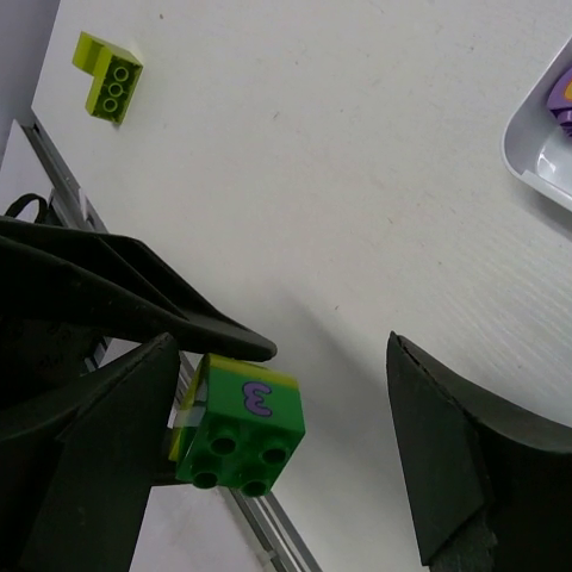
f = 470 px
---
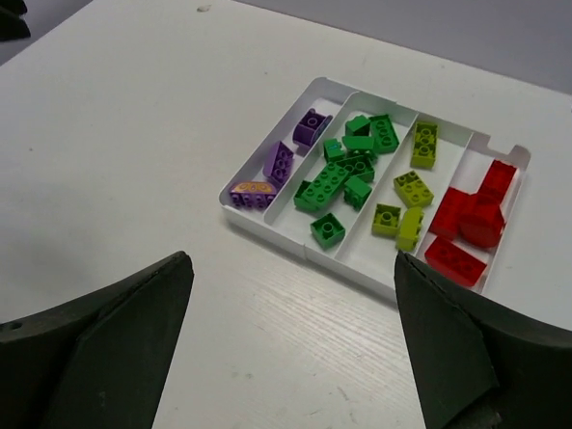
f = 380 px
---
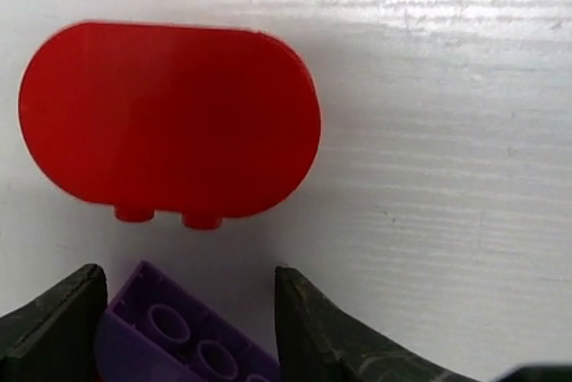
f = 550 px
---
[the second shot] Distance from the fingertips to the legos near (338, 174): 353 mm.
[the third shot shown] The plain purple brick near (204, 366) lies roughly 29 mm from the fingertips.
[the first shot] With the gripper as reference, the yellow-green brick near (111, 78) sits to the left.
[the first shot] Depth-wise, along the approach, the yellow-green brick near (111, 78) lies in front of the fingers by 356 mm.
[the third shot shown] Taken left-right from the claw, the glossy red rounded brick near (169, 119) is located 2 mm left.
